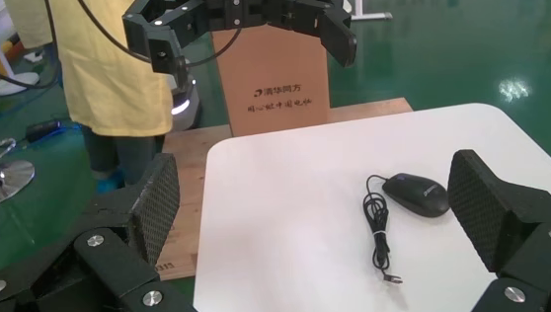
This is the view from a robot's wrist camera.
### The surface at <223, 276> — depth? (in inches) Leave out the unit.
22.9

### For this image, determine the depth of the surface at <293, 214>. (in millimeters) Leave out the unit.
658

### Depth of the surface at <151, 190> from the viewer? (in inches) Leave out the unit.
4.9

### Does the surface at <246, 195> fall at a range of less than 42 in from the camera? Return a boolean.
True

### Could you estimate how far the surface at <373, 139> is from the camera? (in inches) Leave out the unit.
31.1

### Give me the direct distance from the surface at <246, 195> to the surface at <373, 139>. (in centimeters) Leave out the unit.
26.2

